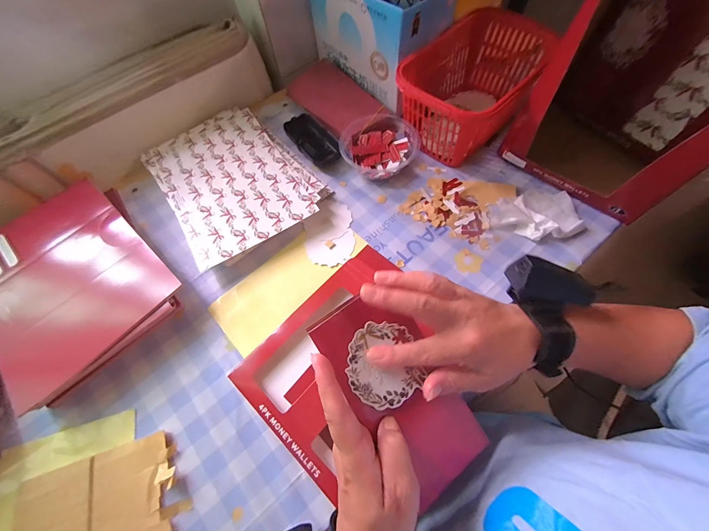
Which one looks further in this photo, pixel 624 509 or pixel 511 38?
pixel 511 38

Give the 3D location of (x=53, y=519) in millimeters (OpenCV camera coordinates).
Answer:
(-298, 252, 299)

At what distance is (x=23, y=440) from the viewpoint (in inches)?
13.29

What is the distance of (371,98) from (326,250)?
296mm

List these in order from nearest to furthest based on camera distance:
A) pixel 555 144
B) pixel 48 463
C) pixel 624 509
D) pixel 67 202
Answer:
pixel 624 509
pixel 48 463
pixel 67 202
pixel 555 144

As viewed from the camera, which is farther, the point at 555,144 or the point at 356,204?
the point at 555,144

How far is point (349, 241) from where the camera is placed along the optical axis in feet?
1.390

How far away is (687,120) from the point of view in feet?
1.287

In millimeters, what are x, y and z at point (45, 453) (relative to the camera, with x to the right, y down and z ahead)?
(-338, 206, 329)

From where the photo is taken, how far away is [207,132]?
503 millimetres

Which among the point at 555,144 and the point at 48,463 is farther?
the point at 555,144

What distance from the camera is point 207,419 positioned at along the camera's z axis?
1.103 ft

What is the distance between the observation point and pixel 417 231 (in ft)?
1.390

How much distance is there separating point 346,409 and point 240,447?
178mm

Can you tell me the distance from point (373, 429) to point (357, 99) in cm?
50.5

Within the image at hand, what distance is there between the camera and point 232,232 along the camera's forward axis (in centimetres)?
41.1

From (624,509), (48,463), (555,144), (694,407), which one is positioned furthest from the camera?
(555,144)

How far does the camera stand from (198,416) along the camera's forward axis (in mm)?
337

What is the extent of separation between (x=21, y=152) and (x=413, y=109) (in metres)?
0.539

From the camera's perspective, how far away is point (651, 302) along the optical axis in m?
1.345

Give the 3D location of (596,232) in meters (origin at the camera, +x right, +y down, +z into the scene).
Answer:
(0.327, -0.045, 0.407)

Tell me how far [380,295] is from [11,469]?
44.1cm

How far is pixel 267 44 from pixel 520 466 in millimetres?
687
